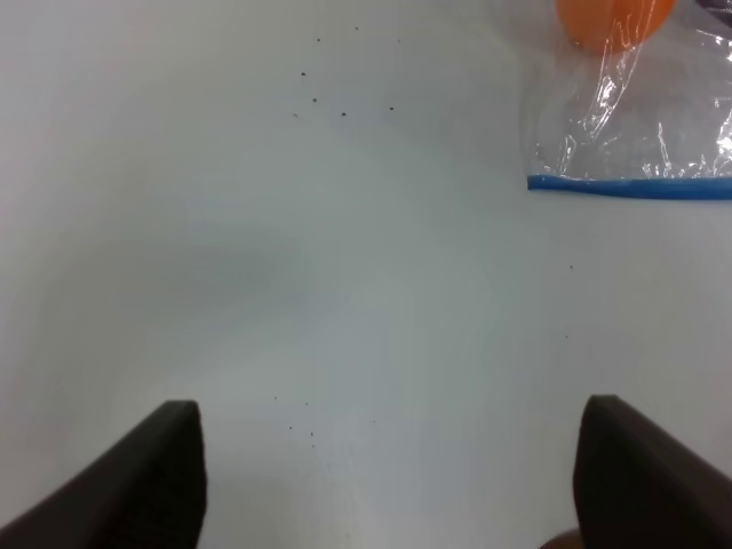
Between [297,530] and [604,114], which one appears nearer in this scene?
[297,530]

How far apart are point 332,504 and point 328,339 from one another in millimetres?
92

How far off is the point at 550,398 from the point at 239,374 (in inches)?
6.81

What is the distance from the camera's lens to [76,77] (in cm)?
45.7

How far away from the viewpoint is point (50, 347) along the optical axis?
15.86 inches

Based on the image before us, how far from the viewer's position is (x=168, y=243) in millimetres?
422

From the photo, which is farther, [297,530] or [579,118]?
[579,118]

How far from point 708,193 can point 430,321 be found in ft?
0.619

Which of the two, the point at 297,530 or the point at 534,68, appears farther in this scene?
the point at 534,68

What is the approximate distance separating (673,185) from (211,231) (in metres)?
0.283

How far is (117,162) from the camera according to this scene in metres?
0.439

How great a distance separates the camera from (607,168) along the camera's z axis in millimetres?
432

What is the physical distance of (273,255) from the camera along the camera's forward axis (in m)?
0.418

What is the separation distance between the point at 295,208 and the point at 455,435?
16.5cm

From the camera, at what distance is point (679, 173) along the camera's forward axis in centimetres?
43.2

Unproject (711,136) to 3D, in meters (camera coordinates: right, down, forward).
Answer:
(0.216, -0.083, 0.437)

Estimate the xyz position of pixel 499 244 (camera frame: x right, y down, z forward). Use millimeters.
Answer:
(81, -16, 419)

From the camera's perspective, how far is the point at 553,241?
1.375 ft

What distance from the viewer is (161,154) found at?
1.442ft

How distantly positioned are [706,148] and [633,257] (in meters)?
0.088

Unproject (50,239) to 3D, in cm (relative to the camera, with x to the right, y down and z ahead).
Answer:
(-19.0, -1.9, 42.5)
